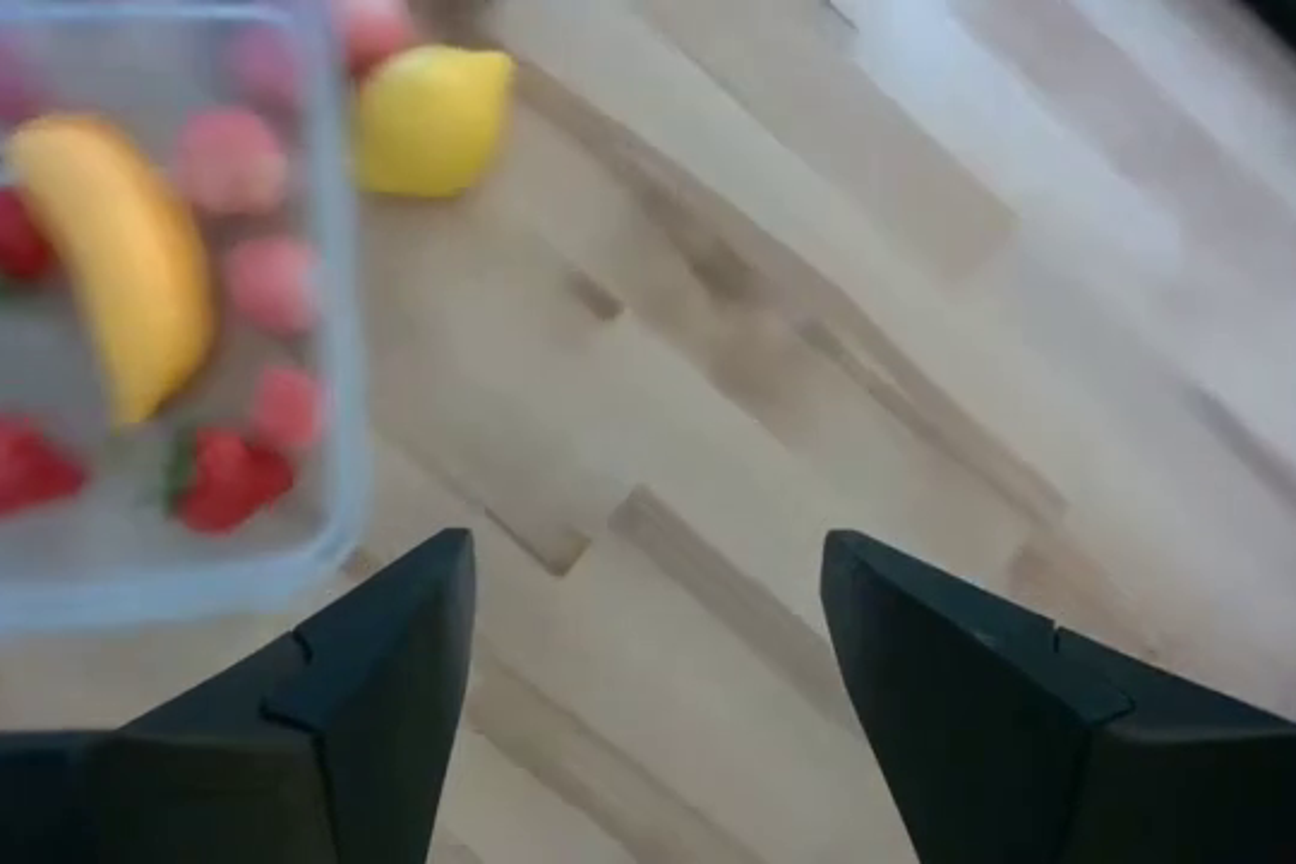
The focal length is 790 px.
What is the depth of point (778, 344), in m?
0.286
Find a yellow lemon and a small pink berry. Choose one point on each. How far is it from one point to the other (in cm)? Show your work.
Yellow lemon: at (433, 104), depth ≈ 24.0 cm
Small pink berry: at (272, 262), depth ≈ 25.8 cm
Difference across the image ≈ 7.2 cm
Depth difference = 25.8 − 24.0 = 1.8 cm
Distance = √(difference across the image² + depth difference²) = √(7.2² + 1.8²) = 7.4 cm
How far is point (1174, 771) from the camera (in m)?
0.053
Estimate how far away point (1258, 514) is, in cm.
30.9
